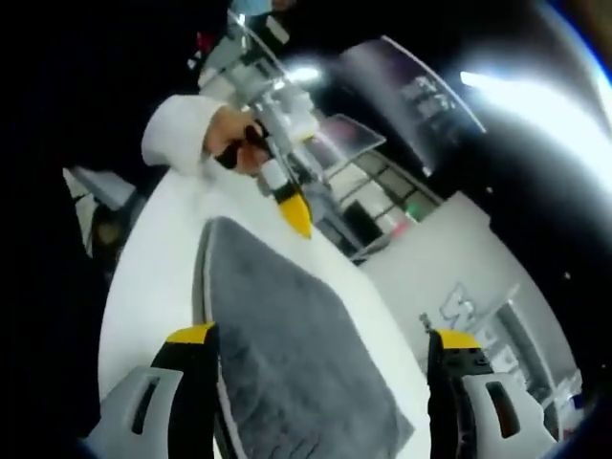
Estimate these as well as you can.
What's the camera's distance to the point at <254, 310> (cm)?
The point at <254, 310> sits about 18.0 cm away.

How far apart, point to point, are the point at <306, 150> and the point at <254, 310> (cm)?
Just about 61.6 cm.

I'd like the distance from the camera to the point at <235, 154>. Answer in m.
I'd say 0.241 m.

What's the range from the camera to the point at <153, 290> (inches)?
About 4.2 in from the camera.

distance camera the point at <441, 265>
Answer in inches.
I'd estimate 97.4 in.

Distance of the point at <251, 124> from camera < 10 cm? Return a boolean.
false

